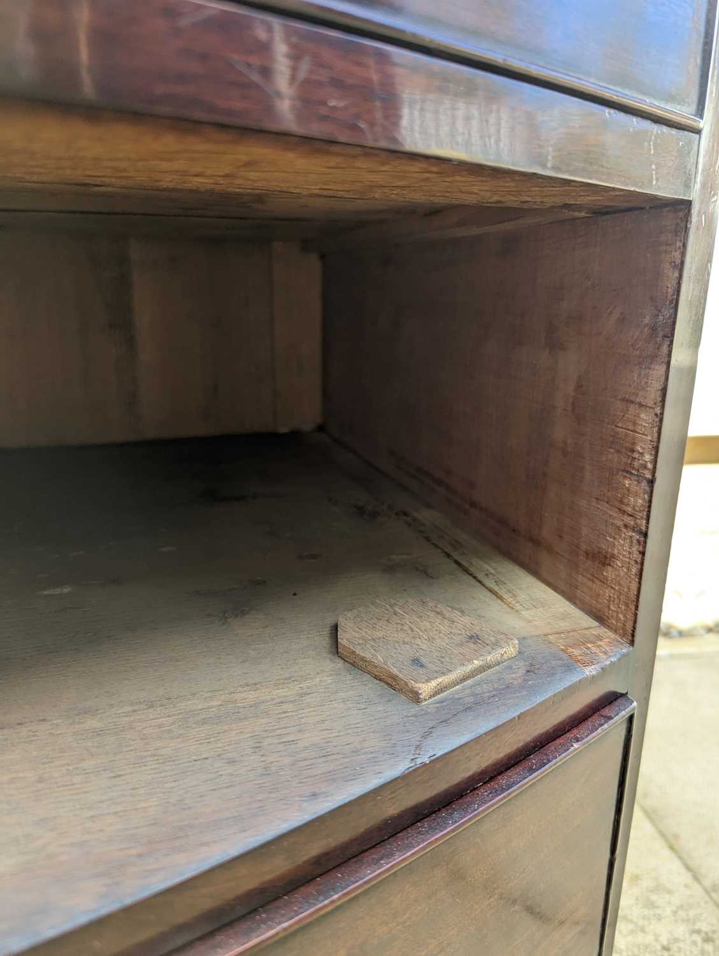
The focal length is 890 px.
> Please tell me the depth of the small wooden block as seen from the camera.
approx. 0.239 m
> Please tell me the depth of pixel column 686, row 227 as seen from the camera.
approx. 0.225 m
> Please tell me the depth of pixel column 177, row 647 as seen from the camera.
approx. 0.239 m
